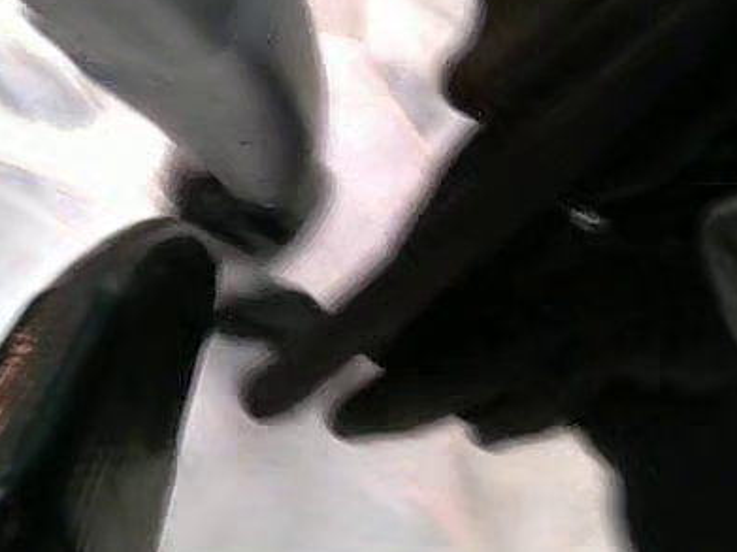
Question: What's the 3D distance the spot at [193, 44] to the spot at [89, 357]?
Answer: 179 millimetres

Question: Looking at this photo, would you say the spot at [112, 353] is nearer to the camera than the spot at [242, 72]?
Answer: yep

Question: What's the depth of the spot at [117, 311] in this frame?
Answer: 72 millimetres

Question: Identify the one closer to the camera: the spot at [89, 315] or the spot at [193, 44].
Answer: the spot at [89, 315]

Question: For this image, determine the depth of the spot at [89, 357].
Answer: 66 millimetres

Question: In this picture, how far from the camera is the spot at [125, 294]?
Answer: 74 millimetres

